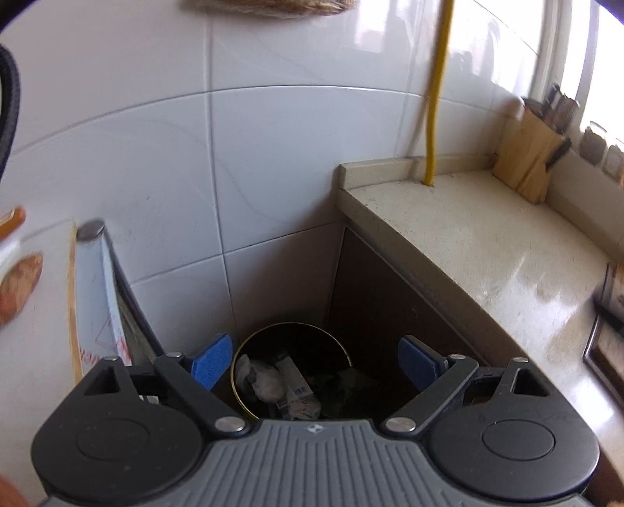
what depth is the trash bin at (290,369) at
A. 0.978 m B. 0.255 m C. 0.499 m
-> C
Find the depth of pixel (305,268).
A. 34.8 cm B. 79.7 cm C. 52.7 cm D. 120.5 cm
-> C
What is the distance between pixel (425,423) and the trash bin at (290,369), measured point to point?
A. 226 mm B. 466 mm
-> B
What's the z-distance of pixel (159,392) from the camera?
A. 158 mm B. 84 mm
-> B
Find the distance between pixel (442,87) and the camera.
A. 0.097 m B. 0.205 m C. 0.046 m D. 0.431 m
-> D
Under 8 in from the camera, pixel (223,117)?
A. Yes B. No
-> B
